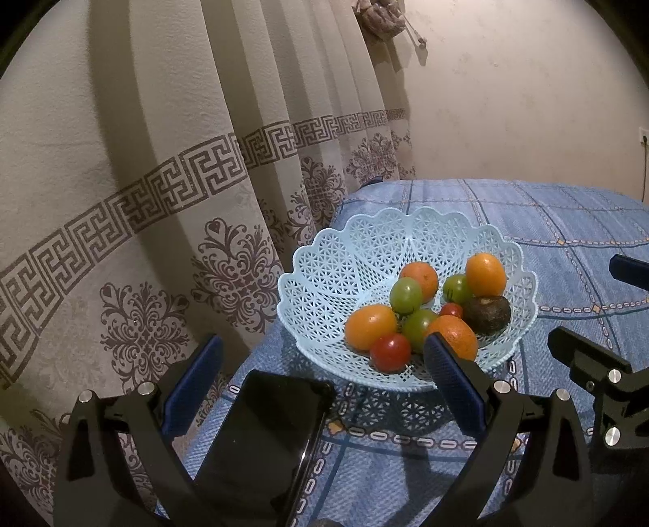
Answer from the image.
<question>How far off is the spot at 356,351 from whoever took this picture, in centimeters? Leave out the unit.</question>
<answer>18.9</answer>
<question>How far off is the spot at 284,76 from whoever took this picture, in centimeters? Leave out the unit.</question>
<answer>34.4</answer>
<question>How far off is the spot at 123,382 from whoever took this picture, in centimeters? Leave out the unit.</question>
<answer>14.6</answer>
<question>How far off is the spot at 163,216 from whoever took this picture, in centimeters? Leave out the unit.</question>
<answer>20.8</answer>
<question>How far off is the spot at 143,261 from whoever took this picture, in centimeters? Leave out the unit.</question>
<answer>21.2</answer>
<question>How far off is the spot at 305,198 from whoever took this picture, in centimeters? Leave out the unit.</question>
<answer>33.4</answer>
